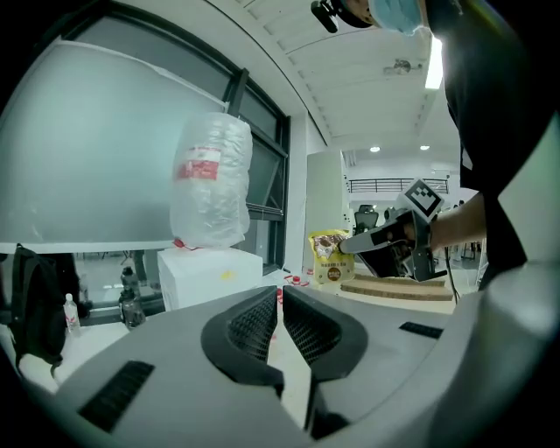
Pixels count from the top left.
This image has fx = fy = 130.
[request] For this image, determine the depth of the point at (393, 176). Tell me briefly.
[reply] About 5281 mm.
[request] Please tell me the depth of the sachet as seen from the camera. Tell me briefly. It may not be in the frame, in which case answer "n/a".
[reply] 214 mm, roughly.
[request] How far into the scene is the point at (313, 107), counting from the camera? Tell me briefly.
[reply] Approximately 1747 mm.
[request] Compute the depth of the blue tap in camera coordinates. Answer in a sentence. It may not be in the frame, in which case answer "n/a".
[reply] n/a
